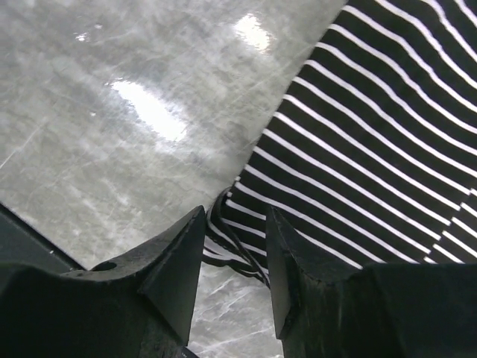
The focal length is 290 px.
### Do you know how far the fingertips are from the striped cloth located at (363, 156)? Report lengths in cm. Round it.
The gap is 8 centimeters.

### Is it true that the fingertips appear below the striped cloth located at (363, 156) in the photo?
Yes.

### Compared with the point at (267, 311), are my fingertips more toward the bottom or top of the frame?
The fingertips are closer to the top edge than the point at (267, 311).

